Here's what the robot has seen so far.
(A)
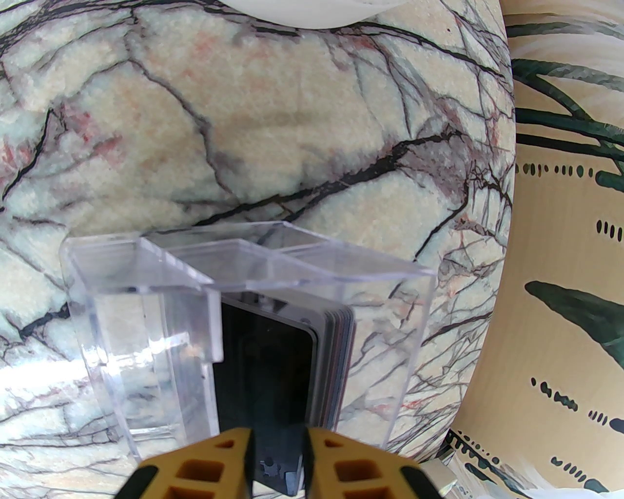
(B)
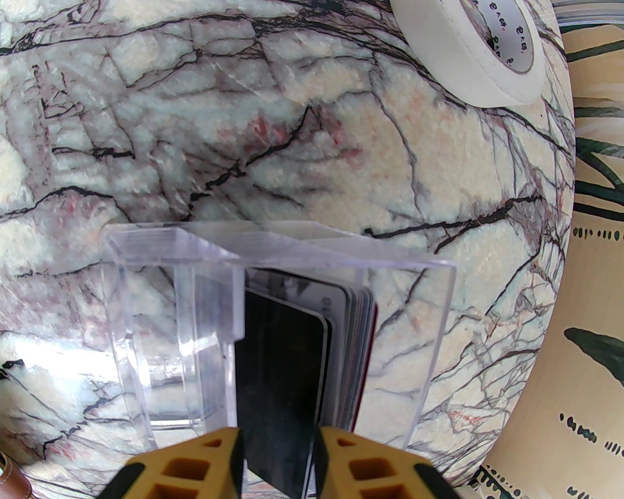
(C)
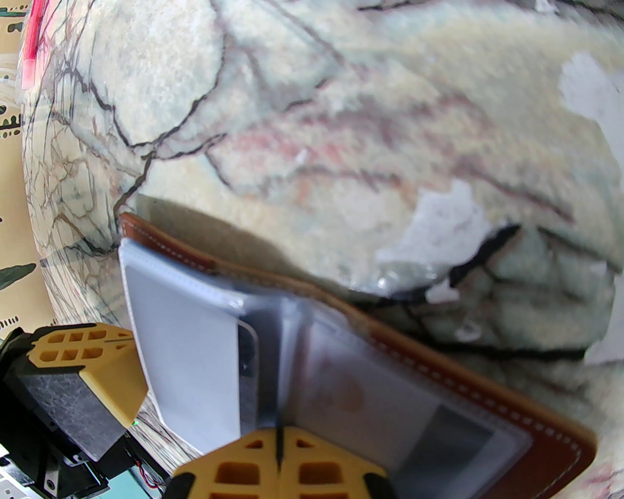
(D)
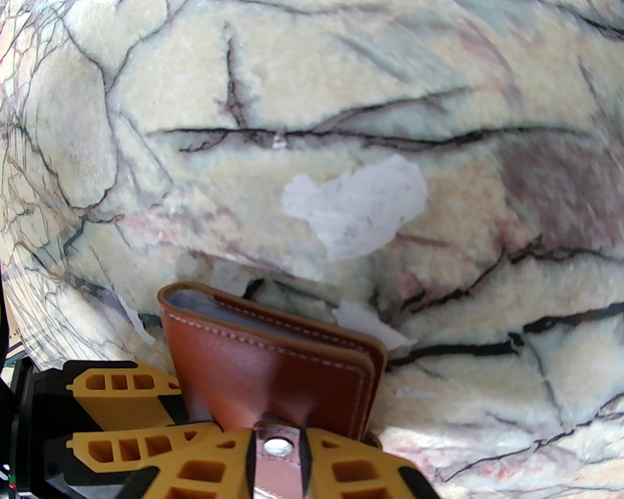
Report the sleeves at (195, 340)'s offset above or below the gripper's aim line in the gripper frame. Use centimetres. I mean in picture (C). Up by 2.1 centimeters
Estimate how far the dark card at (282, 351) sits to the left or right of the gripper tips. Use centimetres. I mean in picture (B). Left by 0.2 centimeters
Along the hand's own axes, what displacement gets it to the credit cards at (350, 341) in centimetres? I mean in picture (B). Right by 1.7 centimeters / up by 2.4 centimeters / forward by 0.7 centimeters
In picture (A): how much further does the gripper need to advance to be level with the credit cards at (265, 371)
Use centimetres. 0.5 centimeters
